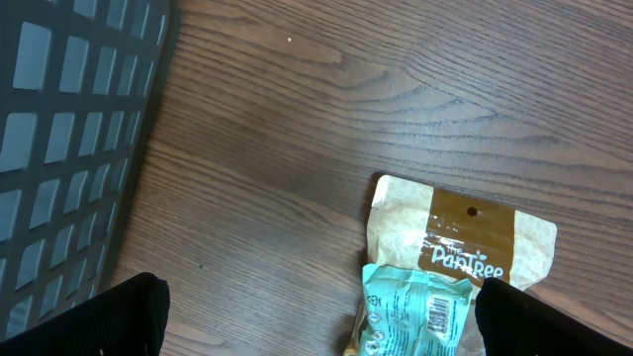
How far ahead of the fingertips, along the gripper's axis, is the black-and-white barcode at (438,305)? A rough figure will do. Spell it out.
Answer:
ninety-seven millimetres
